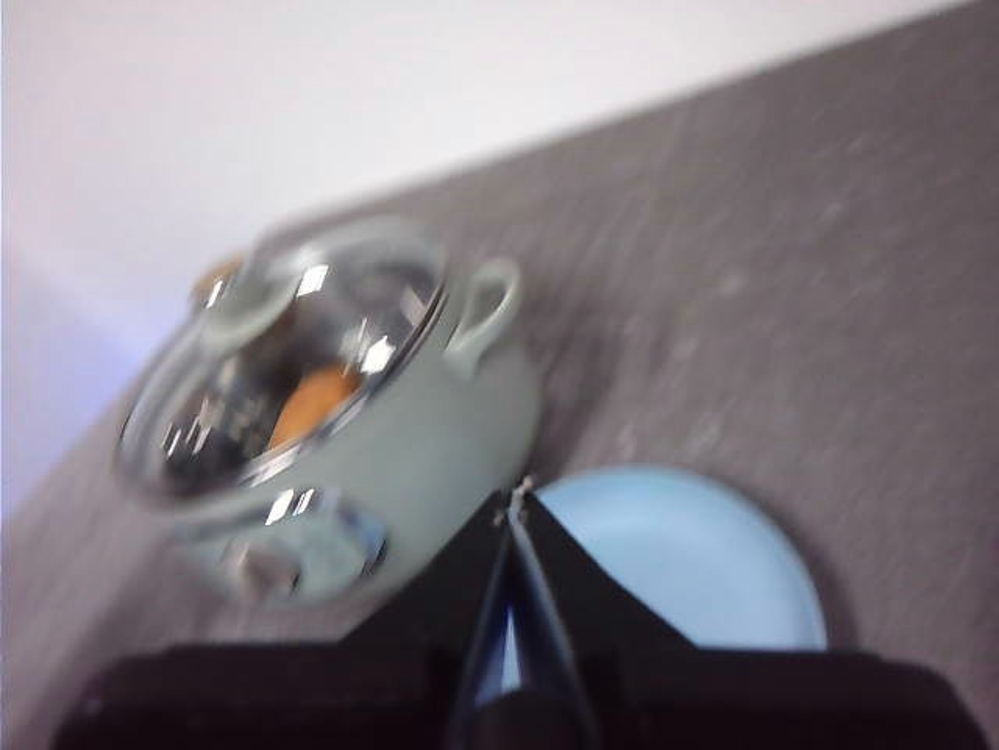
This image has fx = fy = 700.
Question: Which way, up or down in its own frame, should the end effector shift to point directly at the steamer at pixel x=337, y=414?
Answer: It's down.

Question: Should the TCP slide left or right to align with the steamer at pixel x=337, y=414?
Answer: Pretty sure it's left.

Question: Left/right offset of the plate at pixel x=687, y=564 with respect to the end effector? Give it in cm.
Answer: It's 8.8 cm right.

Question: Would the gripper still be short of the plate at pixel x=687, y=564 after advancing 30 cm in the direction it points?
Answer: no

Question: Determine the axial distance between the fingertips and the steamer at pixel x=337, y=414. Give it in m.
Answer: The steamer at pixel x=337, y=414 is 0.198 m ahead.

